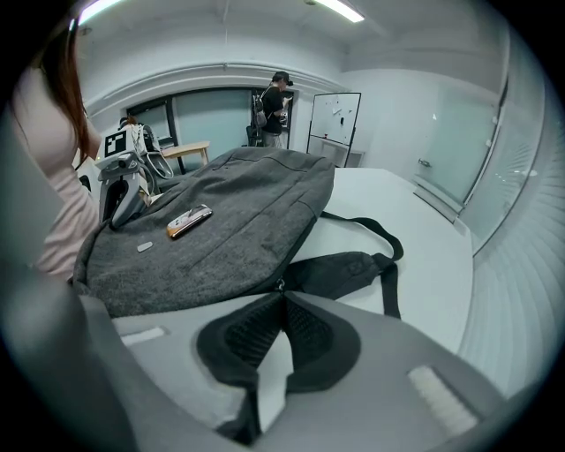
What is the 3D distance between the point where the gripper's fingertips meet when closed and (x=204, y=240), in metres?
0.12

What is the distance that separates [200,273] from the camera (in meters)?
0.12

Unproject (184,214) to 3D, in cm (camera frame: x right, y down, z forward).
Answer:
(-17.5, -2.0, 20.5)

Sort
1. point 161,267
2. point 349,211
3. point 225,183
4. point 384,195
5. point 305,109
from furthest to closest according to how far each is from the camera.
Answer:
point 305,109, point 384,195, point 349,211, point 225,183, point 161,267

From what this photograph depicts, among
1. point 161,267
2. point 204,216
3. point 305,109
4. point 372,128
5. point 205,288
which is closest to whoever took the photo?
point 205,288

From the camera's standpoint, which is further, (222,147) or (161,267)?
(222,147)

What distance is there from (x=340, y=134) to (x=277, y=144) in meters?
1.26

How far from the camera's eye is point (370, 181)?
0.51 metres

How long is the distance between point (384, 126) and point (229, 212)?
123.06 inches

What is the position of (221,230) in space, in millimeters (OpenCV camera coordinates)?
(-84, 7, 171)

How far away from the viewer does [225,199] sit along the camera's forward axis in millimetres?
231

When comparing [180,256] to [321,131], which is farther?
[321,131]

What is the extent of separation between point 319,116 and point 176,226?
3.27m

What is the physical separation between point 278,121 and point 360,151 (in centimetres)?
192.8

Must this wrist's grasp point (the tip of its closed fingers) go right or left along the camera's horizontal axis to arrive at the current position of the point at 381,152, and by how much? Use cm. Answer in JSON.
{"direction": "right", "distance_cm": 190.2}

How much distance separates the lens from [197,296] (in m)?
0.09

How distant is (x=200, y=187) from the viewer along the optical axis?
0.24 meters

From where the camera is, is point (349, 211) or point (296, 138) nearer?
point (349, 211)

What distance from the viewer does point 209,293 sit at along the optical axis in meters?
0.10

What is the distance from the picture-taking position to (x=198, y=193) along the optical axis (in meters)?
0.23

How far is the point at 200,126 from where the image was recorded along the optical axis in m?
2.09

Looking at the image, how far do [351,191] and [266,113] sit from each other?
1.75m

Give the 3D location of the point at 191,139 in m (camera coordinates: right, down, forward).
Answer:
(-1.914, -1.775, 2.155)

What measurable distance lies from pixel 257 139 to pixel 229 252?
204.4cm

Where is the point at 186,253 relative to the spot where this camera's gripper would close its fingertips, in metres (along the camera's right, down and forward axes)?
(-0.114, -0.018, 0.037)

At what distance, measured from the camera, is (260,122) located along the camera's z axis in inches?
57.07
